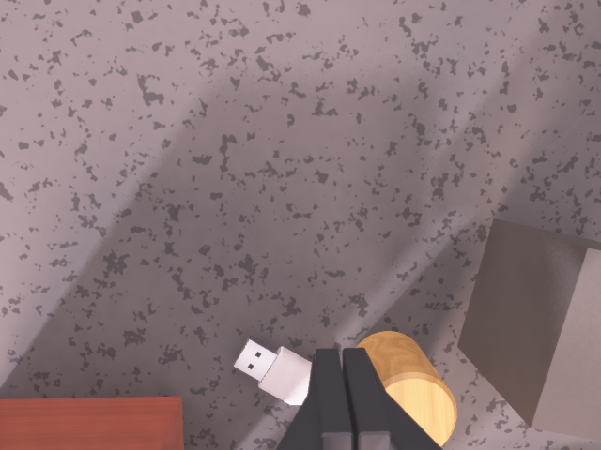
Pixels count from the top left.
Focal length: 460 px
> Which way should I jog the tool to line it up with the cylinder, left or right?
right
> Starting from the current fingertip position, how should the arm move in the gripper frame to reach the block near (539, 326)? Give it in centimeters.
5.5 to the right, then 2.0 up, then 0.5 back
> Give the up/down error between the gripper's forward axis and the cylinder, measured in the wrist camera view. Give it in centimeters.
0.1 down
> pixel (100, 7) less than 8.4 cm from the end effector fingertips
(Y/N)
N
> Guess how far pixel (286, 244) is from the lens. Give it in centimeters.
16.7
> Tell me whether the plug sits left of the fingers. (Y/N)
Y
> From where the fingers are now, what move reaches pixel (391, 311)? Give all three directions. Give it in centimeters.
2.2 to the right, then 0.7 up, then 3.7 forward
